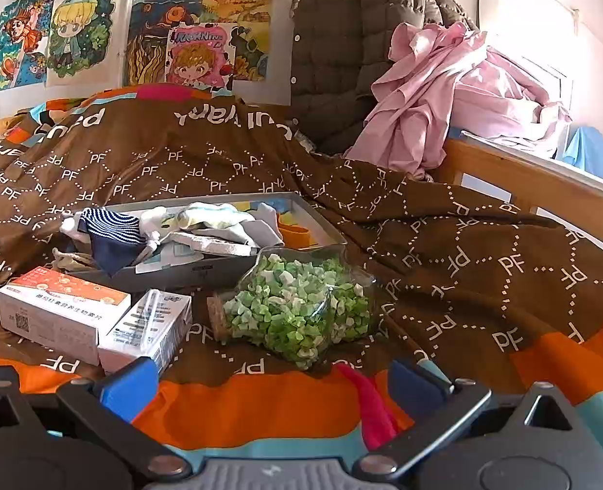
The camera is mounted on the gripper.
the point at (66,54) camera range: 982 mm
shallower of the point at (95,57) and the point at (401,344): the point at (401,344)
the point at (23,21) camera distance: 855 mm
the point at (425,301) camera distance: 378 mm
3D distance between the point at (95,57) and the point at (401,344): 1346 mm
